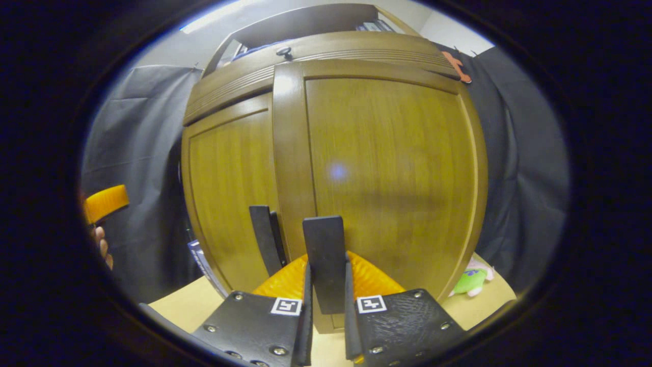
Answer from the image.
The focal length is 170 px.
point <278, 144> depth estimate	6 inches
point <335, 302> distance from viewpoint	5 inches
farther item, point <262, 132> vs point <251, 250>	point <251, 250>
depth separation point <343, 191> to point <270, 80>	1 inch
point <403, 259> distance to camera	7 inches
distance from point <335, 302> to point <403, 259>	4 inches
